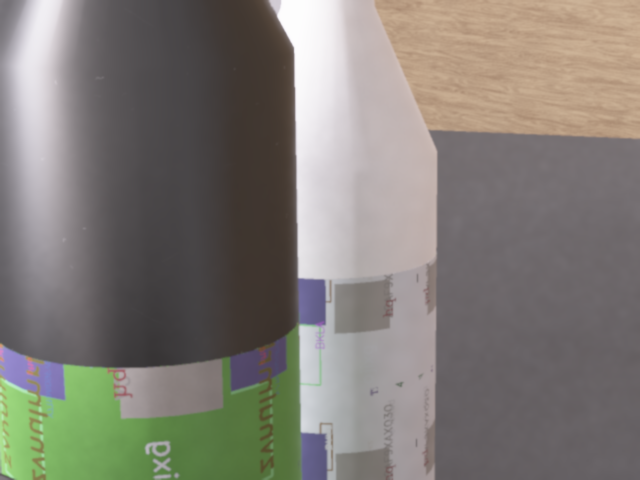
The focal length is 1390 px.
**Which object lies further away from the lens, point (595, 183) or point (180, 178)? Answer in JSON.**
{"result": "point (595, 183)"}

**Say which is more distant from the camera: point (55, 125) or point (431, 178). Answer in JSON.**
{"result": "point (431, 178)"}

**From the camera's point of view, is point (124, 455) more than 30 centimeters away? Answer in JSON.**
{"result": true}

**Tell me how far into the scene point (423, 462) sits, measured from the camera. Use cm. Answer in JSON.**
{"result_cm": 50.0}

**So how far away from us is point (306, 403) in this picture? Use cm. Answer in JSON.**
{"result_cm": 47.6}

